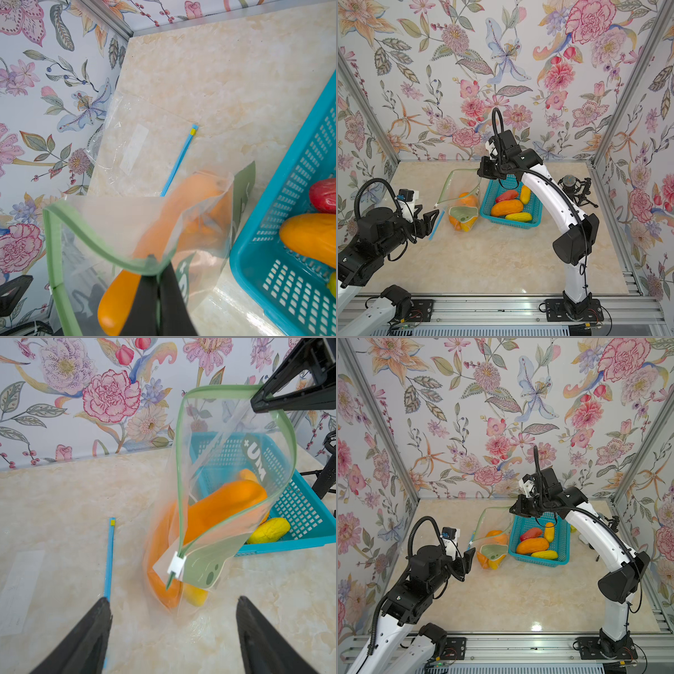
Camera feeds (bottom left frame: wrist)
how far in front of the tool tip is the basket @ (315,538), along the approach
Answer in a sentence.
Looking down the gripper's axis, the fingertips are behind the basket @ (315,538) by 21.4 cm.

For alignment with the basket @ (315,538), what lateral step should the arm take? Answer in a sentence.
The left/right gap between the gripper fingers and the basket @ (315,538) measures 25.6 cm to the right.

